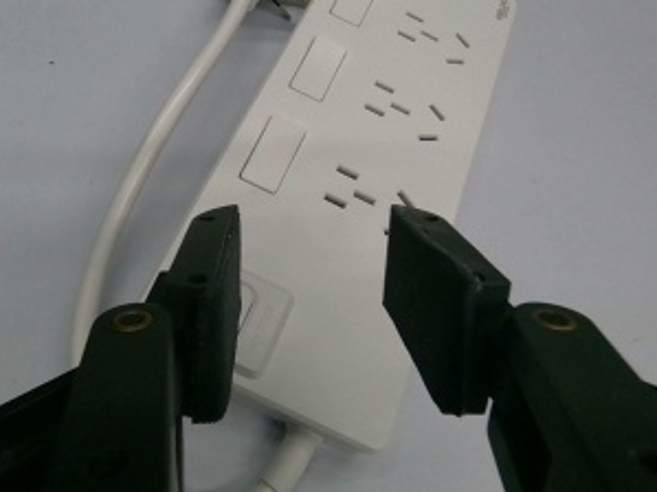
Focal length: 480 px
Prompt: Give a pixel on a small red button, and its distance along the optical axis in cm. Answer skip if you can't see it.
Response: skip

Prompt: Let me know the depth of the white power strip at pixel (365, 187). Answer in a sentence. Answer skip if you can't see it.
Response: It's 17.0 cm away.

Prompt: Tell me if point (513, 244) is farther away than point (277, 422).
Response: Yes.

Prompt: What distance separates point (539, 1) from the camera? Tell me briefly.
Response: Somewhere near 26.9 cm.

